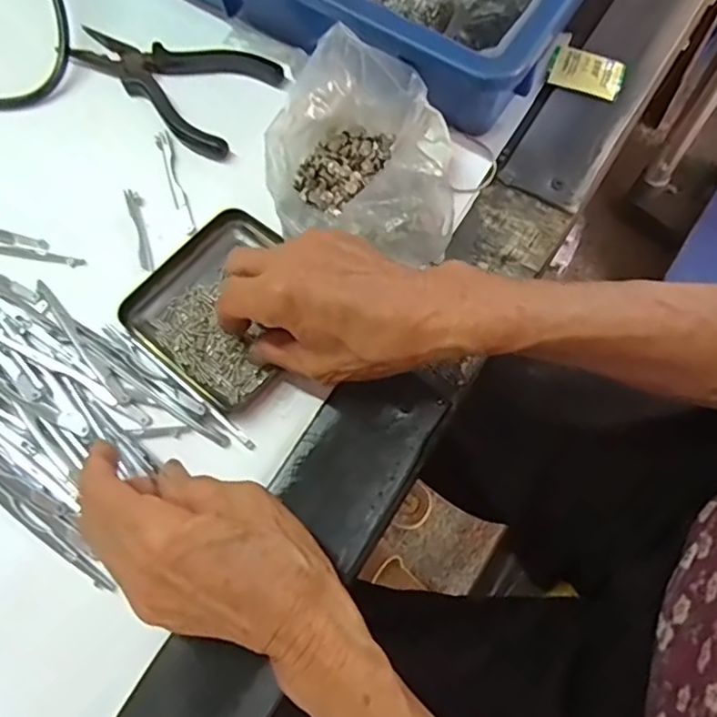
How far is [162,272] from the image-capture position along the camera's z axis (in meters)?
0.36

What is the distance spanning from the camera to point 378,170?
37.2 centimetres

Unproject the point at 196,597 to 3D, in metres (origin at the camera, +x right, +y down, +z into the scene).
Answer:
(-0.061, 0.090, 0.230)

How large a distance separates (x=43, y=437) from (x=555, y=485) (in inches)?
11.62

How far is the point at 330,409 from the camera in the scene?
0.32 metres

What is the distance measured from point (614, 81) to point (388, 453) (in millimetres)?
293

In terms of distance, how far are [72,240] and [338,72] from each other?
0.19m

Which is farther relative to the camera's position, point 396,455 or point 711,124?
point 711,124

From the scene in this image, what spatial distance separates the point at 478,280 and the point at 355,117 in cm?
16.1

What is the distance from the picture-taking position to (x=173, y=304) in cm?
35.2

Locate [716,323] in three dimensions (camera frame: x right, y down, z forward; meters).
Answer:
(0.167, -0.016, 0.284)

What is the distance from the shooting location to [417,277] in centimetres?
27.8

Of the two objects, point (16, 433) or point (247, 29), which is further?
point (247, 29)

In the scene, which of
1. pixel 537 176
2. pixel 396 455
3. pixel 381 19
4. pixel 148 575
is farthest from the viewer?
pixel 537 176

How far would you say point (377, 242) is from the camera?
347 millimetres

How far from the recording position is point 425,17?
39.7cm

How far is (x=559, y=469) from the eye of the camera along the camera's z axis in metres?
0.38

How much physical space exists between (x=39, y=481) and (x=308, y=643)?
170 mm

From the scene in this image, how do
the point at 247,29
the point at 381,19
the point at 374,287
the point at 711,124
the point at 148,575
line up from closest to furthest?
1. the point at 148,575
2. the point at 374,287
3. the point at 381,19
4. the point at 247,29
5. the point at 711,124

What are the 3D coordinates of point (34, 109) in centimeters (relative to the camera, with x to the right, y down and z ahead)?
(-22.5, -17.2, 42.3)

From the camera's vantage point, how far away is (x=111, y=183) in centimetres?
39.4

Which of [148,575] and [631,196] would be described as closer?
[148,575]

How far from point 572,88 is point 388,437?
0.867 ft
